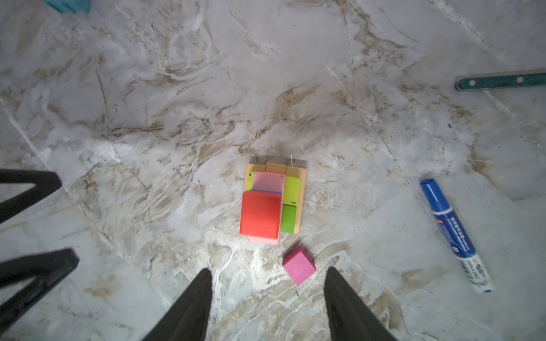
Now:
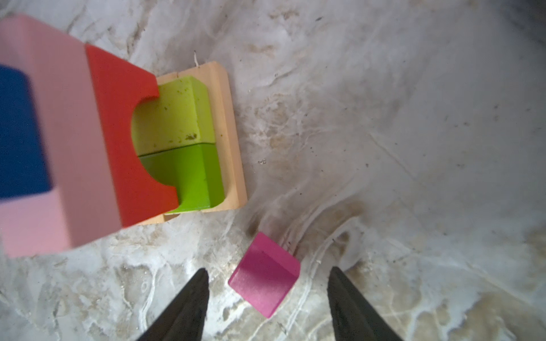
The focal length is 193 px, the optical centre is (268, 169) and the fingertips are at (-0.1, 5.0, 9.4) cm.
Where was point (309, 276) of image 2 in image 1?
[317, 271]
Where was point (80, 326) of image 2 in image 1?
[169, 271]
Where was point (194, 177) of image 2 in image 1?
[289, 219]
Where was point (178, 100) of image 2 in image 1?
[292, 186]
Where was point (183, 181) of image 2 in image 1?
[283, 218]
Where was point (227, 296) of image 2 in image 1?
[273, 272]
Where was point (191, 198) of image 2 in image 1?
[284, 227]
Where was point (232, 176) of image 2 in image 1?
[298, 219]
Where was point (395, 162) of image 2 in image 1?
[365, 232]
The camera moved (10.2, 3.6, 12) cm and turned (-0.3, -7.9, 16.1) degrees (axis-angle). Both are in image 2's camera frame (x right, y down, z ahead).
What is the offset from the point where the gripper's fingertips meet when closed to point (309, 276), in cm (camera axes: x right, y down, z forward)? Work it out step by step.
Match in image 1: (317, 271)
Lens distortion: small
Corrected for the turn = (317, 271) rotated by (0.3, 7.9, -16.1) degrees = (374, 253)
Shift in x = 374 − 309 = 65 px
Pixels from centre = 374 − 268 = 106 px
Depth = (focal length × move right − pixels from centre × move ahead) / shift = (193 × 10.2 − 106 × 12) / 65 = (1968.6 − 1272) / 65 = 696.6 / 65 = 10.7 cm
Right of the camera ≈ 2.3 cm
Down from the camera ≈ 5.6 cm
From the fingertips = (right, down, depth) − fingertips = (2.3, 5.6, 10.7) − (-0.1, 5.0, 9.4) = (2.4, 0.6, 1.3) cm
Between the fingers? maybe
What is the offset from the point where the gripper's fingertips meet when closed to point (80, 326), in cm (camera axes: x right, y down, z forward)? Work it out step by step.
Match in image 1: (169, 271)
Lens distortion: small
Corrected for the turn = (169, 271) rotated by (0.3, 7.9, -16.1) degrees = (230, 284)
Shift in x = 230 − 80 = 150 px
Pixels from centre = 230 − 268 = -38 px
Depth = (focal length × move right − pixels from centre × move ahead) / shift = (193 × 10.2 − (-38) × 12) / 150 = (1968.6 − (-456)) / 150 = 2424.6 / 150 = 16.2 cm
Right of the camera ≈ -16.0 cm
Down from the camera ≈ 12.5 cm
From the fingertips = (right, down, depth) − fingertips = (-16.0, 12.5, 16.2) − (-0.1, 5.0, 9.4) = (-15.9, 7.5, 6.8) cm
Between the fingers? no
